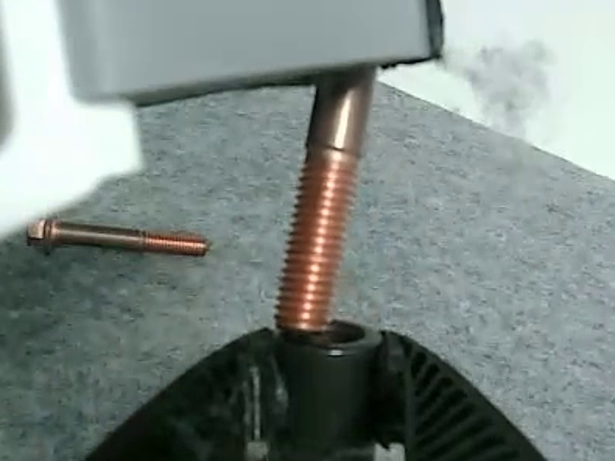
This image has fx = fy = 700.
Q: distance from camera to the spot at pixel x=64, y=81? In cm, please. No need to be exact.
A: Approx. 6 centimeters
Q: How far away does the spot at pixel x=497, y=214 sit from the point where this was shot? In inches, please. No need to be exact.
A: Approx. 16 inches
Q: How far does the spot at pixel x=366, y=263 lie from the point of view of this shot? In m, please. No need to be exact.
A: Approx. 0.34 meters
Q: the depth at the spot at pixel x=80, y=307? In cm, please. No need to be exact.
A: Approx. 29 centimeters
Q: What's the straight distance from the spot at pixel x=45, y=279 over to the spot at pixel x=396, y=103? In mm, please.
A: Approx. 280 millimeters
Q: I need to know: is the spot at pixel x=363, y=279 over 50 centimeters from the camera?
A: No
